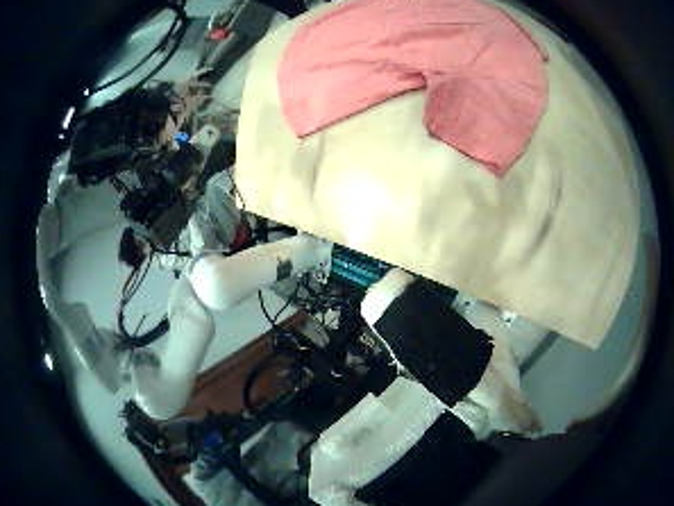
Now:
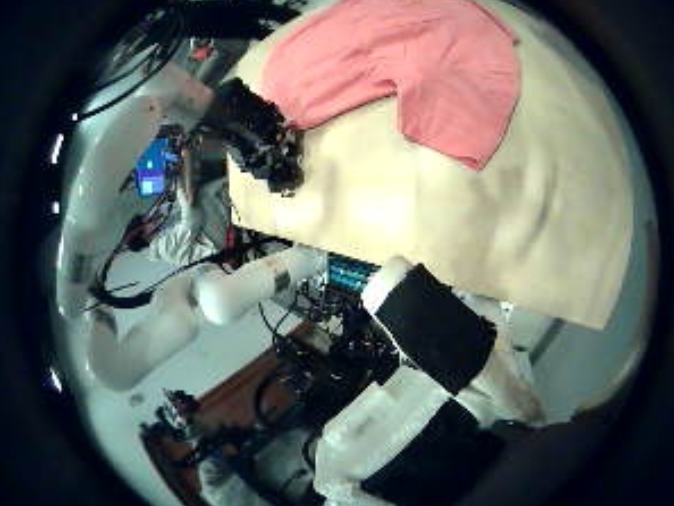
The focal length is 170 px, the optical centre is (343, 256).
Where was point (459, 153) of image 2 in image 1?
[481, 156]
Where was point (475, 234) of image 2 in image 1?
[487, 240]
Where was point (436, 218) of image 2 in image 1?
[450, 220]
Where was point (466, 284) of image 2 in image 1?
[471, 288]
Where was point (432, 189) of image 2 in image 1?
[449, 189]
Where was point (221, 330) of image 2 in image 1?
[217, 314]
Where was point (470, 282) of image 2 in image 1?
[475, 286]
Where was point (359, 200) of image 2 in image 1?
[373, 193]
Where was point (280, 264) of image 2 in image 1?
[282, 252]
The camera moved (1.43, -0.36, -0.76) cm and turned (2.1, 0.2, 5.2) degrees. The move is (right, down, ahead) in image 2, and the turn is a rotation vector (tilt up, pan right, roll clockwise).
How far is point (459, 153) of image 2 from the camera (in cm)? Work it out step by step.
In image 1: (481, 156)
Lens distortion: too large to triangulate
Depth by eye: about 19.9 cm
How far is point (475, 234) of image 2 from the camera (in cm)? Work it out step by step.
In image 1: (487, 240)
Lens distortion: too large to triangulate
Depth by eye: about 23.2 cm
